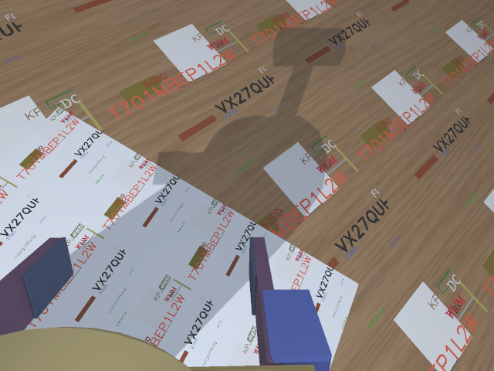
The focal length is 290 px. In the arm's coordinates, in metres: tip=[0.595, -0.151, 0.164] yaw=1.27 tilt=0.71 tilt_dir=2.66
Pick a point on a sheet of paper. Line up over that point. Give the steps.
Sheet of paper: at (147, 248)
Spot straight below the gripper: (170, 271)
Offset right in the picture ≈ -0.019 m
Offset up in the picture ≈ 0.017 m
Picture right, in the arm's axes = (cos(yaw), sin(yaw)) = (cos(1.27), sin(1.27)) = (0.296, 0.955)
Picture up, in the arm's axes = (-sin(yaw), cos(yaw)) = (-0.955, 0.296)
Move = offset right × picture right + offset up × picture up = -0.019 × (0.296, 0.955) + 0.017 × (-0.955, 0.296) = (-0.022, -0.013) m
Goal = tip + move = (0.595, -0.151) + (-0.022, -0.013) = (0.573, -0.164) m
Distance to move = √((-0.022)² + (-0.013)²) = 0.026 m
Lined up before moving (within 0.02 m)? 0.026 ≥ 0.02, so no
